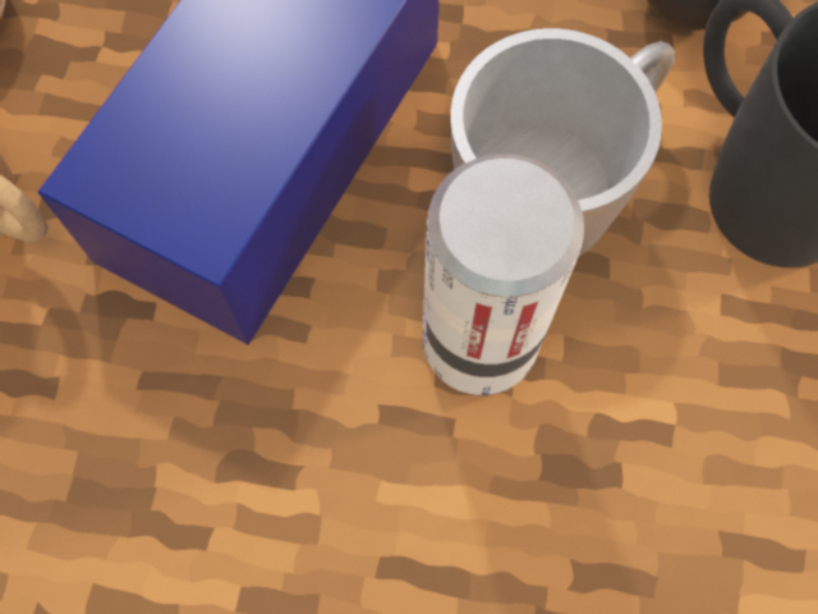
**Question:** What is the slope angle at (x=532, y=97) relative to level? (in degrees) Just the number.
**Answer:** 84

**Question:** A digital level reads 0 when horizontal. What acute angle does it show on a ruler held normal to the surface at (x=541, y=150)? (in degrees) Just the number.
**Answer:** 90

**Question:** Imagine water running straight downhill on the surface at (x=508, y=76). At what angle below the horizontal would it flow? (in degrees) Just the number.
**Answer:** 86

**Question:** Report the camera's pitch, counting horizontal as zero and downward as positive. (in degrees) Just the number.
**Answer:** 70

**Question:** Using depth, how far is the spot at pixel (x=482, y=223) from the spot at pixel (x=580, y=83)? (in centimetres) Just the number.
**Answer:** 15.1

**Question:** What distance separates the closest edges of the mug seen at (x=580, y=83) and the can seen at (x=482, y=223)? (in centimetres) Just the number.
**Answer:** 1.0

